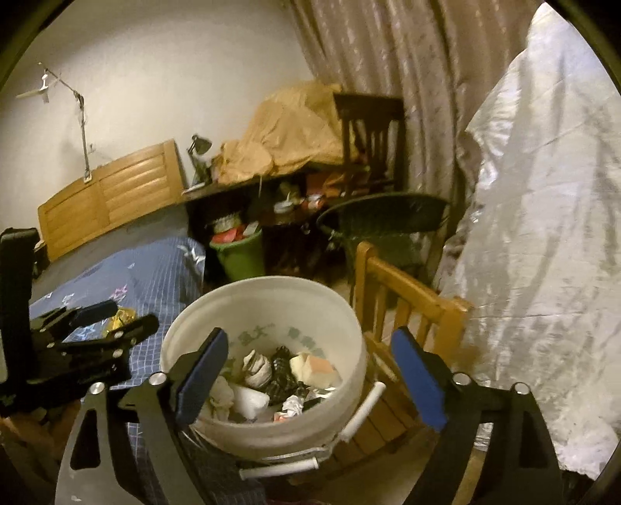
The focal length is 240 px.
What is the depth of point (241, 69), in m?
1.475
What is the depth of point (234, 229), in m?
1.288
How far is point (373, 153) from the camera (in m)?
1.036
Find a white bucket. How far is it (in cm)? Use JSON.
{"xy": [262, 314], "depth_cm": 38.9}
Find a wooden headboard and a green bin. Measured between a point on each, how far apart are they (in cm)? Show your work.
Wooden headboard: at (141, 183), depth: about 143.5 cm
Green bin: at (240, 258), depth: about 129.9 cm
Offset across the image: about 111.3 cm
Depth offset = 143.5 - 129.9 = 13.6 cm
Total distance = sqrt(offset across the image^2 + depth offset^2) = sqrt(111.3^2 + 13.6^2) = 112.1 cm
